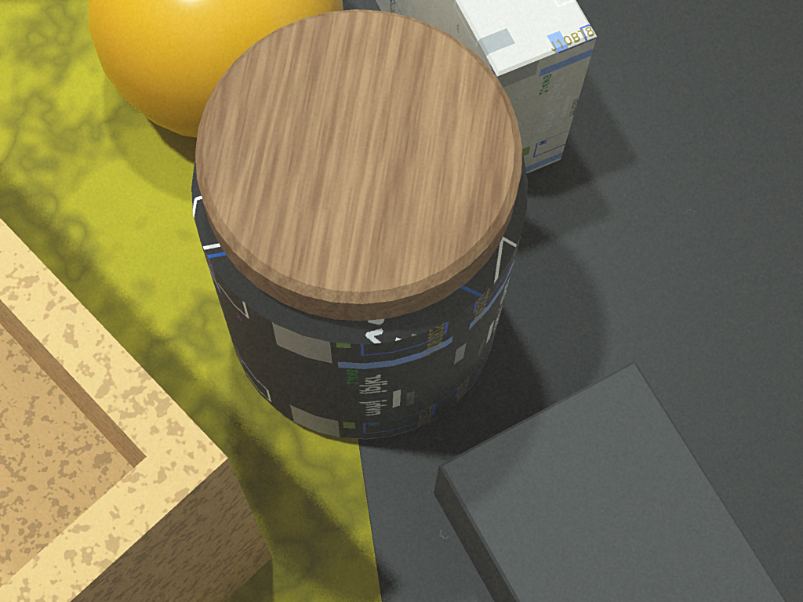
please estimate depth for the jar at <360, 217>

Roughly 29.0cm from the viewpoint.

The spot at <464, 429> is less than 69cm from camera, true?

yes

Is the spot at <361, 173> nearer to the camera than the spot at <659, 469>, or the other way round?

It looks like the spot at <361, 173> is nearer.

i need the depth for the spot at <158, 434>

Around 26.5cm.

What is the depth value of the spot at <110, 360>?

Close to 27.1cm.

